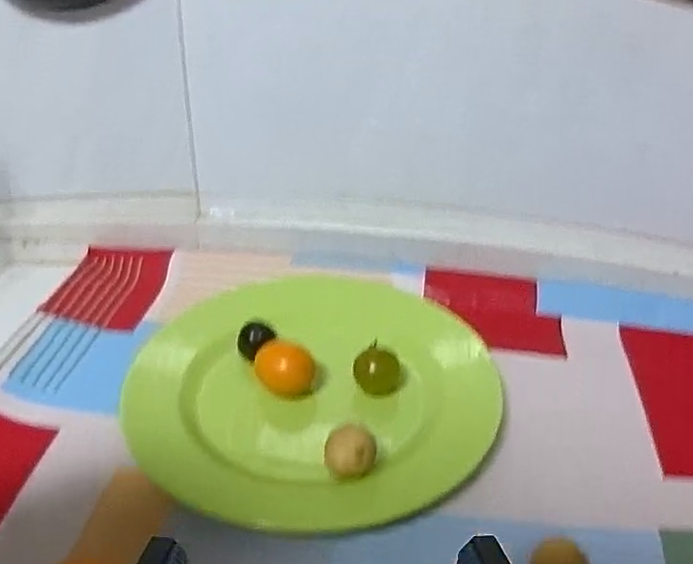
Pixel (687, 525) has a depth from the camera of 25.9 cm.
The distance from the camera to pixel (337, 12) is 38.7 cm.
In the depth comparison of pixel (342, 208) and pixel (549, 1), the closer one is pixel (549, 1).
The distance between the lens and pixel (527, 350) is 39.2 cm.
